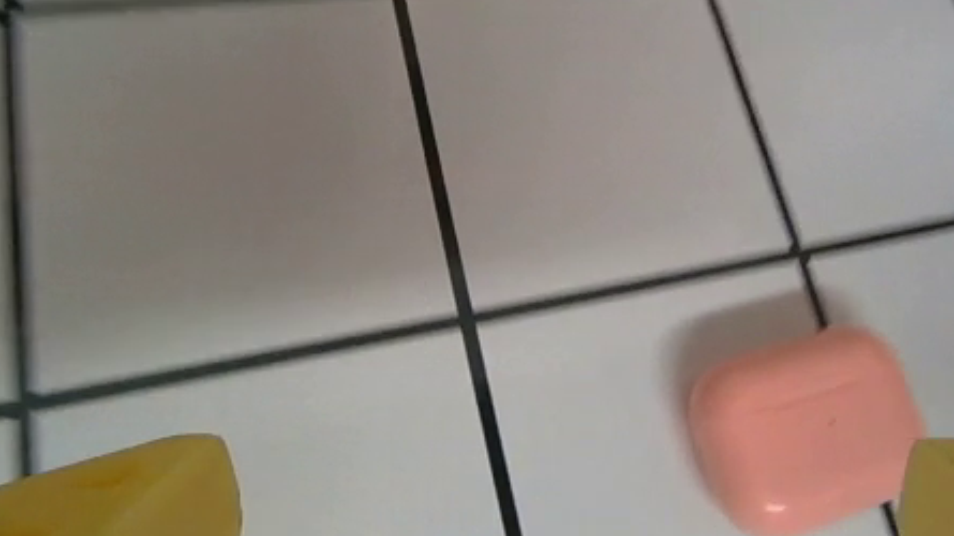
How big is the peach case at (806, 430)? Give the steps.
Actual span ≈ 4.3 cm
Endpoints: (774, 347), (840, 518)
Span in pixels = √((840 − 774)² + (518 − 347)²) = 183 px
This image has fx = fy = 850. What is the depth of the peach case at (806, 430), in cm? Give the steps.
Depth = focal length × actual span / span in pixels = 850 × 4.3 / 183 = 20.0 cm
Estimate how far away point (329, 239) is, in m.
0.214
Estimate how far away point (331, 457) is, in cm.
19.5
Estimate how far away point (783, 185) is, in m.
0.255
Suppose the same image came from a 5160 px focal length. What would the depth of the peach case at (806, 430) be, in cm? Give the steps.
Depth = focal length × actual span / span in pixels = 5160 × 4.3 / 183 = 121.2 cm
